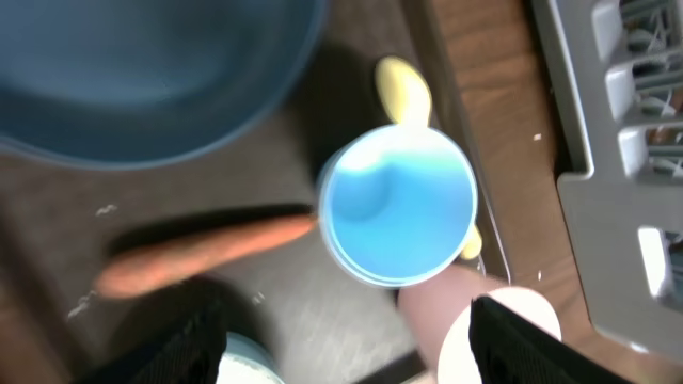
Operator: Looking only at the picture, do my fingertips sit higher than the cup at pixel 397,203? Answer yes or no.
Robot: No.
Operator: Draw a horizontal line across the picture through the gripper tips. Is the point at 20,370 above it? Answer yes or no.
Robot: No.
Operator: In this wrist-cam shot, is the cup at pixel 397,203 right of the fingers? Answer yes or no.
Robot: Yes.
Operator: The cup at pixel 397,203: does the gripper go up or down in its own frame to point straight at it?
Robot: down
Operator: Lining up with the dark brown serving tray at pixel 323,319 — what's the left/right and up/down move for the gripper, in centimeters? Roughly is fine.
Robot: left 1 / down 12
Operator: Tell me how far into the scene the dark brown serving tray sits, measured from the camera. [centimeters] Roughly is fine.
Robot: 25
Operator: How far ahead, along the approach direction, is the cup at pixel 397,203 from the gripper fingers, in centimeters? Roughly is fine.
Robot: 12
